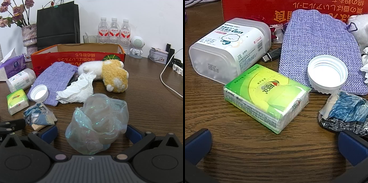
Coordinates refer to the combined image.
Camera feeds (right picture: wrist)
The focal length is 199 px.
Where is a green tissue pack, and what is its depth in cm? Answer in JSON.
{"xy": [267, 100], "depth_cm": 16.2}
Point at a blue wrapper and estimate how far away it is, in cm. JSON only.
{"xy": [356, 115], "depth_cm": 15.1}
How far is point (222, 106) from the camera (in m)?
0.18
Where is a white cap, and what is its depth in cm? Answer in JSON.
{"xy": [326, 71], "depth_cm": 19.2}
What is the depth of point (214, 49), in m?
0.19
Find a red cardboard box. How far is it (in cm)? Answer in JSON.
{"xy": [303, 1], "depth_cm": 29.8}
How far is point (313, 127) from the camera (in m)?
0.17
